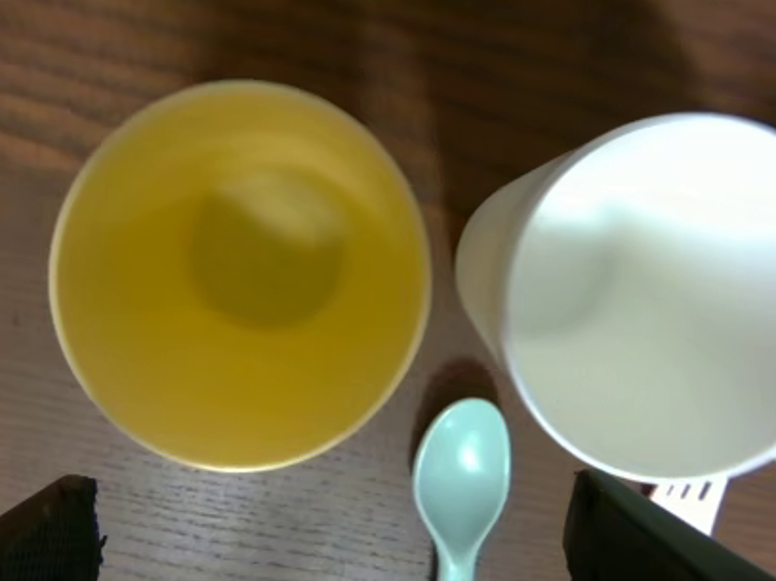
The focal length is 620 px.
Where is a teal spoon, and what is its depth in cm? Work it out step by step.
Pixel: (460, 505)
Edge pixels: (418, 512), (502, 512)
Apparent span = 502 - 418 = 84 px
True span ~ 2.9 cm
Distance = focal length * true span / apparent span = 620 * 2.9 / 84 = 21.4 cm
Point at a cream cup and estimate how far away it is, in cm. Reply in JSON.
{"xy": [677, 296], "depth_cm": 17.3}
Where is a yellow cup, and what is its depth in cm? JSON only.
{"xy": [241, 271], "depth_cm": 20.5}
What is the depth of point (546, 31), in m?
0.198
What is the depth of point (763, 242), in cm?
14.2
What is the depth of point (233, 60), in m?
0.198
